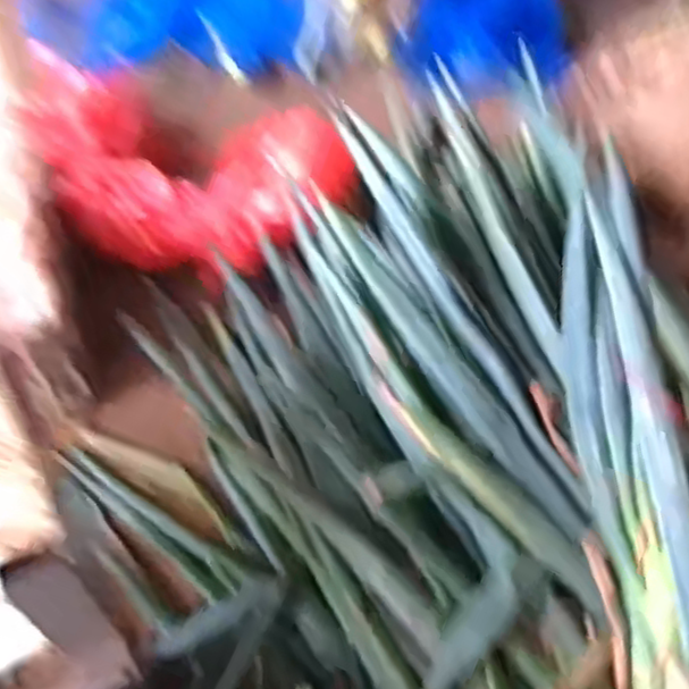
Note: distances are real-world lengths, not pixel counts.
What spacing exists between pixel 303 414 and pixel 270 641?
0.221 m

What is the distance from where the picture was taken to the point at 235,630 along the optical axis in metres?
0.748

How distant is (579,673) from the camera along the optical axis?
61.0cm

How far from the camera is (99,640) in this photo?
1.902 ft

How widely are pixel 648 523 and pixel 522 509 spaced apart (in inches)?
5.21

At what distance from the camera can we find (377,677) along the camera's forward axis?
2.250 feet

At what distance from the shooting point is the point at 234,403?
880mm

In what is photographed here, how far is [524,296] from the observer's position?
0.738m

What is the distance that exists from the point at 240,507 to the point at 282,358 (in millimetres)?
168

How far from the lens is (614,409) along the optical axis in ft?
2.129

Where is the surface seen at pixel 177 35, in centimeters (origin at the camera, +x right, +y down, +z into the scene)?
(-25.3, -47.6, 126.9)

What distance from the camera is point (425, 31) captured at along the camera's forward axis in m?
1.203

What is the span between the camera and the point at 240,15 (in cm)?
130.0

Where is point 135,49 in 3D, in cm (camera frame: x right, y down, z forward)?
(-30.6, -43.8, 122.7)

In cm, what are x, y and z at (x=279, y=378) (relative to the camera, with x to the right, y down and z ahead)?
(-6.5, 3.8, 83.9)

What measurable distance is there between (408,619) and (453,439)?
161 mm
